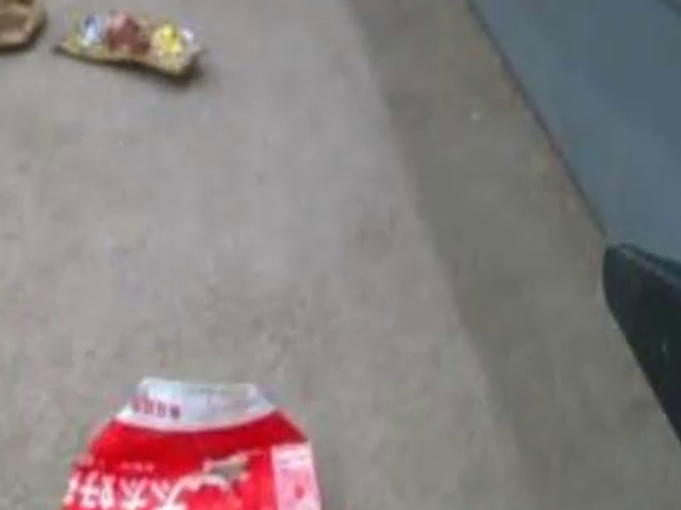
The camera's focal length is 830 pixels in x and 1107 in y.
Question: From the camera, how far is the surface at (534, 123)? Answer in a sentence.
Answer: The estimated depth of the surface at (534, 123) from the camera is 77.1 cm.

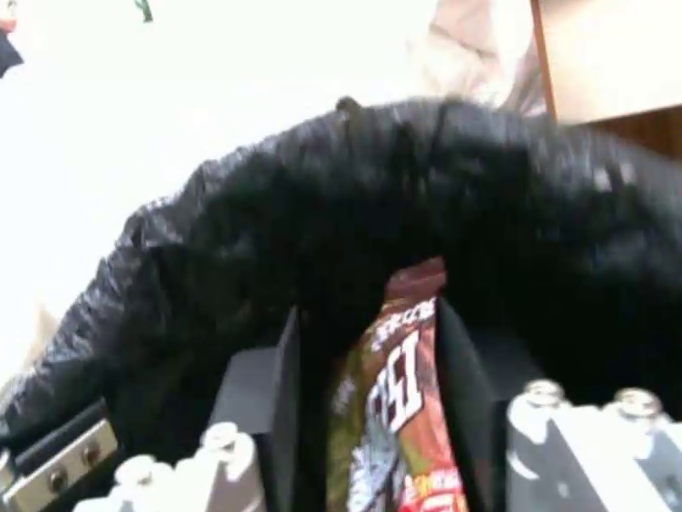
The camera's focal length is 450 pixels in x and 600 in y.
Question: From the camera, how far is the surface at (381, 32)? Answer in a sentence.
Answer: The estimated depth of the surface at (381, 32) from the camera is 55.5 cm.

